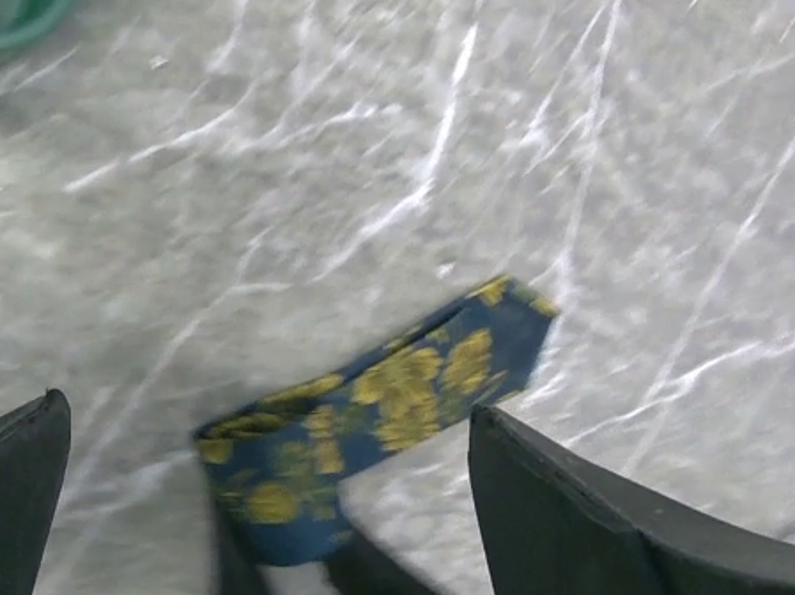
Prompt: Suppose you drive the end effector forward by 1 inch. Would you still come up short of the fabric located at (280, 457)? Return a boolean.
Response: True

